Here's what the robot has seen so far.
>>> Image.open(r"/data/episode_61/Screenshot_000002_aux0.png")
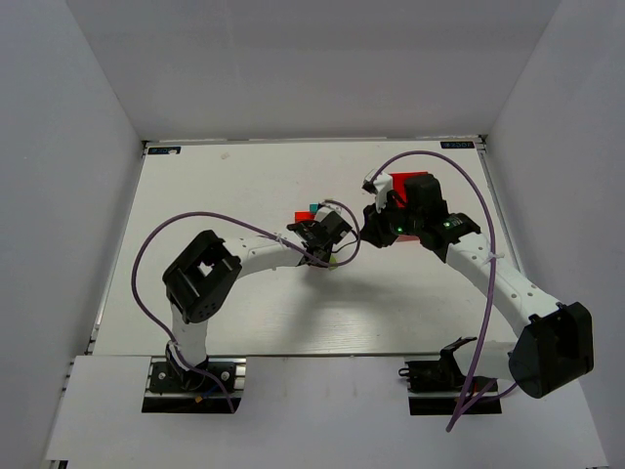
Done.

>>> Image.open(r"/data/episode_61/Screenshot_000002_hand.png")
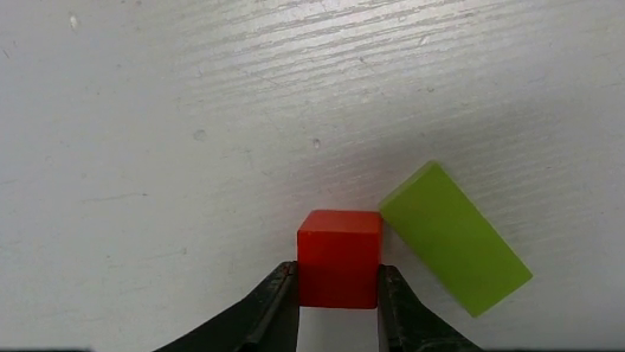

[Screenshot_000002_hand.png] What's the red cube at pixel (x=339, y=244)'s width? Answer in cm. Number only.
2.6
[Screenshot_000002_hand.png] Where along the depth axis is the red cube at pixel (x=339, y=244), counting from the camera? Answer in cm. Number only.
14.2
